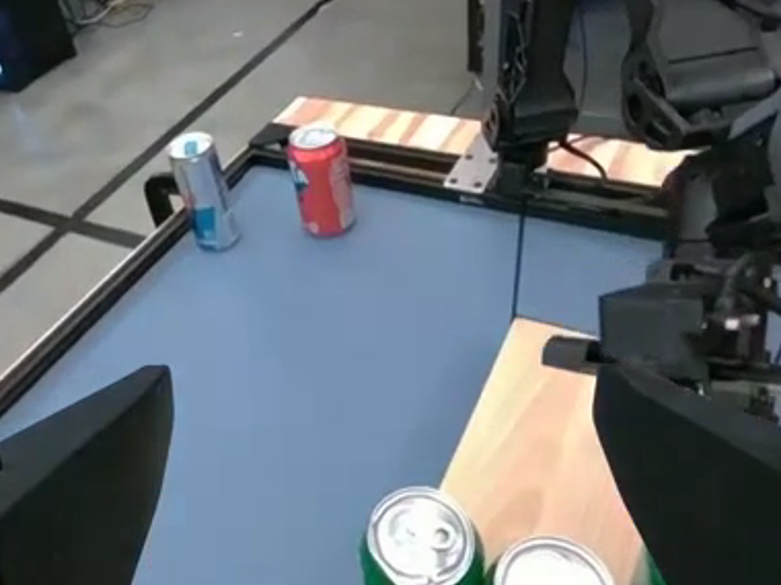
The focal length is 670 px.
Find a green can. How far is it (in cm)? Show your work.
Location: (424, 557)
Opposite edges: (362, 564), (484, 564)
Apparent span = 484 - 362 = 122 px
Physical span: about 5.9 cm
Depth = focal length * physical span / apparent span = 670 * 5.9 / 122 = 32.4 cm
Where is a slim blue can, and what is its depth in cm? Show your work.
Location: (196, 159)
Opposite edges: (187, 135), (221, 249)
Apparent span = sqrt((221 - 187)^2 + (249 - 135)^2) = 119 px
Physical span: about 14.1 cm
Depth = focal length * physical span / apparent span = 670 * 14.1 / 119 = 79.4 cm
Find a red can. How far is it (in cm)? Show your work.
Location: (319, 150)
Opposite edges: (313, 123), (329, 235)
Apparent span = sqrt((329 - 313)^2 + (235 - 123)^2) = 113 px
Physical span: about 13.1 cm
Depth = focal length * physical span / apparent span = 670 * 13.1 / 113 = 77.7 cm
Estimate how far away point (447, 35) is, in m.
3.391
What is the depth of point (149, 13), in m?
4.243
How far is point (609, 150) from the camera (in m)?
0.864
